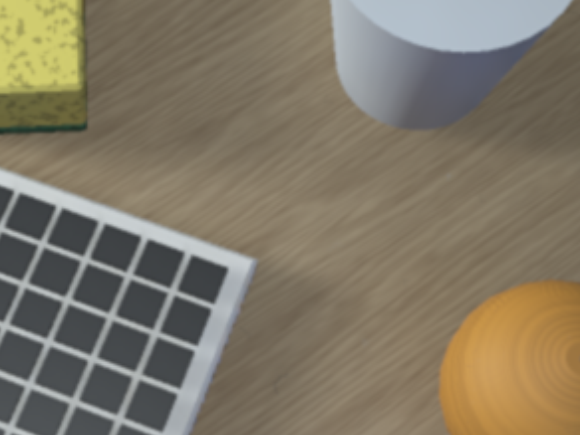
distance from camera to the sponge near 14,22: 0.55 m
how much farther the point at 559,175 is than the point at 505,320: 0.10 m
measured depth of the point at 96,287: 0.52 m
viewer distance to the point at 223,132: 0.58 m
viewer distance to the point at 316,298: 0.55 m
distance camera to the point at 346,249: 0.56 m
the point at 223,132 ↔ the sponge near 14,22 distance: 0.10 m
